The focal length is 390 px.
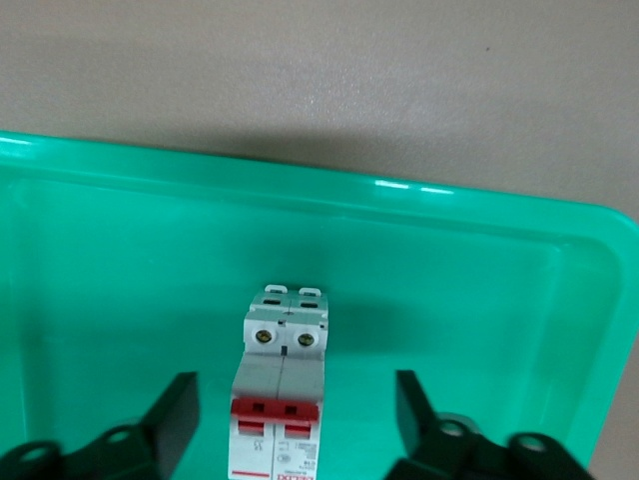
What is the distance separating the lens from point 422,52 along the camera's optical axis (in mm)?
176

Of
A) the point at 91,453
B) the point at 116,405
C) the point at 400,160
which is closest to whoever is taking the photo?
the point at 91,453

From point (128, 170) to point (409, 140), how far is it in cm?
12.9

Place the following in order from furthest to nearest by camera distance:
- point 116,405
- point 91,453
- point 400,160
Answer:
point 116,405
point 400,160
point 91,453

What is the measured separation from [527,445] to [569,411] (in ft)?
0.434

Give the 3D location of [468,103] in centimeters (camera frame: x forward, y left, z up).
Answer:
(18.2, -7.0, 6.5)

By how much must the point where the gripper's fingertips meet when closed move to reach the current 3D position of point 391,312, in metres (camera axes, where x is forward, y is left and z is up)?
(0.046, -0.049, 0.021)

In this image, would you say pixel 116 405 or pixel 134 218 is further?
pixel 116 405

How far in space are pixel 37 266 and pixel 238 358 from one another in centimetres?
11.7

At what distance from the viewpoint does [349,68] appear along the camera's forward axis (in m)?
0.178

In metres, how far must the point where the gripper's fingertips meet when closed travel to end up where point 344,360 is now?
0.059

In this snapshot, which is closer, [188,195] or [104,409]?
[188,195]

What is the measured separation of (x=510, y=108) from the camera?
183 mm

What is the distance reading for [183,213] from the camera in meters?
0.195

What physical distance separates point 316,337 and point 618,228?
0.469ft

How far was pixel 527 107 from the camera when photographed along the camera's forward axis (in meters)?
0.182

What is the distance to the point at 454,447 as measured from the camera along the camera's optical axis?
3.93 inches

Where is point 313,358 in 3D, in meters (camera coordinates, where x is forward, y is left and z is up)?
(0.167, 0.004, -0.051)

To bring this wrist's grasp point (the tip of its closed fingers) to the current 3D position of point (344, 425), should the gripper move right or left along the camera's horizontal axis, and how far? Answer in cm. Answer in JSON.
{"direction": "right", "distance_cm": 2.4}

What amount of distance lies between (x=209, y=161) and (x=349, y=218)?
0.241 ft

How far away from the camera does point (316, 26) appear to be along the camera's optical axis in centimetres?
17.4

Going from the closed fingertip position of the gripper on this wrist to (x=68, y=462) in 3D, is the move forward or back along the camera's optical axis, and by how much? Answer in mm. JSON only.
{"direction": "back", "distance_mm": 60}

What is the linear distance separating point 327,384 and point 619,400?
17.2 cm

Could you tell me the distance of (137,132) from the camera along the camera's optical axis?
0.609ft

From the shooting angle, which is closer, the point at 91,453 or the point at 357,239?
the point at 91,453

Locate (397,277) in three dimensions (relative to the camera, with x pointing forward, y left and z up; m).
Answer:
(0.204, -0.040, -0.019)

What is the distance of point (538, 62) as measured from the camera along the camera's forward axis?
0.177 meters
